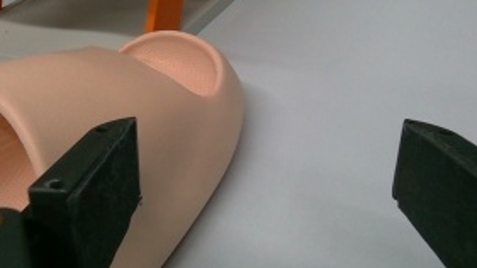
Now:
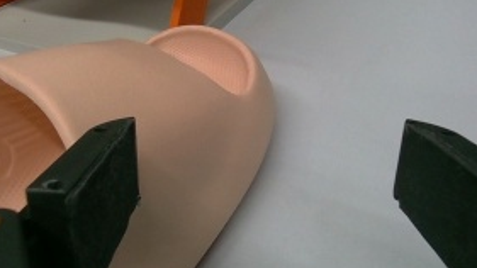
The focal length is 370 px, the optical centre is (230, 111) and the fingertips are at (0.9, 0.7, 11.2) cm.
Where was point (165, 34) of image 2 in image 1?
[138, 41]
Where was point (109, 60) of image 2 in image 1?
[75, 67]
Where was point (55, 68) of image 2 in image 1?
[19, 77]
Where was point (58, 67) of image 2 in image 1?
[23, 75]
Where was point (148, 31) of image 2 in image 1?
[127, 38]
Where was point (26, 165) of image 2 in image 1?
[1, 172]
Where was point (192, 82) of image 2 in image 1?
[159, 86]
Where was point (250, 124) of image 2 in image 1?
[217, 125]
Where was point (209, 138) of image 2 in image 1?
[174, 139]
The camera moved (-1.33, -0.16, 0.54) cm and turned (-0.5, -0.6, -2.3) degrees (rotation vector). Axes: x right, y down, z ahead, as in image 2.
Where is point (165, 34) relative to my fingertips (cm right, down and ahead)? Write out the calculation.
Match in image 1: (138, 41)
Lens distortion: small
With the camera's turn undone = (138, 41) rotated by (0.5, 0.6, 2.3) degrees = (145, 34)
Disparity in x = 145 - 165 = -20 px
Pixels from centre = 145 - 230 = -85 px
Depth = (focal length · move right - pixels from centre · move ahead) / disparity = (370 · (-1.33) - (-85) · 0.54) / (-20) = (-492.1 - (-45.9)) / (-20) = -446.2 / (-20) = 22.3 cm
Right of the camera = (x - centre x) · depth / focal length = (165 - 230) · 22.3 / 370 = -3.9 cm
Down from the camera = (y - centre y) · depth / focal length = (34 - 111) · 22.3 / 370 = -4.6 cm
Offset = (right, down, depth) - fingertips = (-3.9, -4.6, 22.3) - (0.9, 0.7, 11.2) = (-4.8, -5.3, 11.1) cm
If I closed now, would that point be between the fingertips? no
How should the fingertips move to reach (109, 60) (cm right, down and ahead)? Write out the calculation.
Match in image 1: (75, 67)
Lens distortion: small
With the camera's turn undone = (75, 67) rotated by (0.5, 0.6, 2.3) degrees = (81, 58)
Disparity in x = 81 - 109 = -28 px
Pixels from centre = 81 - 230 = -149 px
Depth = (focal length · move right - pixels from centre · move ahead) / disparity = (370 · (-1.33) - (-149) · 0.54) / (-28) = (-492.1 - (-80.46)) / (-28) = -411.64 / (-28) = 14.7 cm
Right of the camera = (x - centre x) · depth / focal length = (109 - 230) · 14.7 / 370 = -4.8 cm
Down from the camera = (y - centre y) · depth / focal length = (60 - 111) · 14.7 / 370 = -2.0 cm
Offset = (right, down, depth) - fingertips = (-4.8, -2.0, 14.7) - (0.9, 0.7, 11.2) = (-5.7, -2.7, 3.5) cm
If I closed now, would that point be between the fingertips? no
